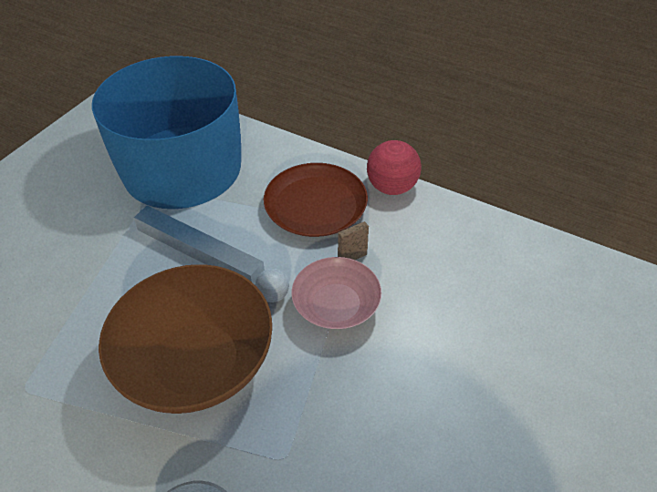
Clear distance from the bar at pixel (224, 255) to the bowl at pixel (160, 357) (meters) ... 0.033m
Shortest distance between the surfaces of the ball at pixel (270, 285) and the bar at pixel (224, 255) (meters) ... 0.008m
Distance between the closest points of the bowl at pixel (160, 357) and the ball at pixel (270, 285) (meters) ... 0.021m
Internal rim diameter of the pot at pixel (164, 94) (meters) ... 0.181m
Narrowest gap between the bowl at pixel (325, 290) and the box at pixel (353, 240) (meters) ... 0.009m
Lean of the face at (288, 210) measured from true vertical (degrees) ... 90 deg
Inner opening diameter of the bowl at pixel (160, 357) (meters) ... 0.173m
